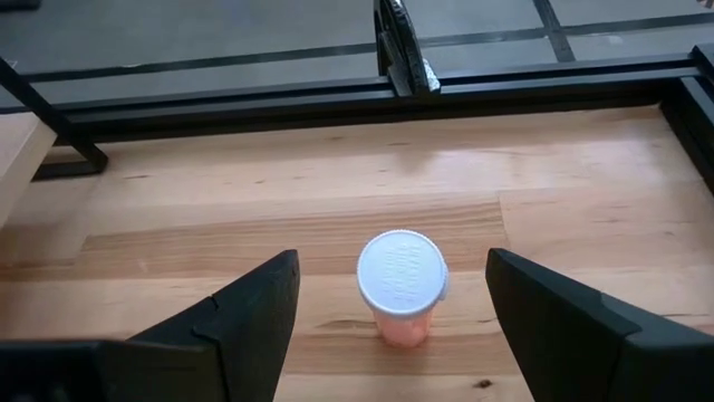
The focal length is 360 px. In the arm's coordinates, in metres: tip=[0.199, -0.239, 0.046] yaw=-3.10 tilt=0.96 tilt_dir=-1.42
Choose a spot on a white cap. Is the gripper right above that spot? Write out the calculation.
White cap: pixel (403, 271)
Going straight down, the gripper lands at: (399, 263)
Error right in the picture ≈ 0.001 m
Error up in the picture ≈ -0.003 m
Picture right, in the arm's axes = (cos(yaw), sin(yaw)) = (cos(-3.10), sin(-3.10)) = (-0.999, -0.042)
Picture up, in the arm's axes = (-sin(yaw), cos(yaw)) = (0.042, -0.999)
Move = error right × picture right + error up × picture up = 0.001 × (-0.999, -0.042) + (-0.003) × (0.042, -0.999) = (-0.001, 0.003) m
Goal = tip + move = (0.199, -0.239) + (-0.001, 0.003) = (0.198, -0.236) m
Length of the move = √((-0.001)² + 0.003²) = 0.003 m
Lined up (within 0.02 m)? 0.003 < 0.02, so yes
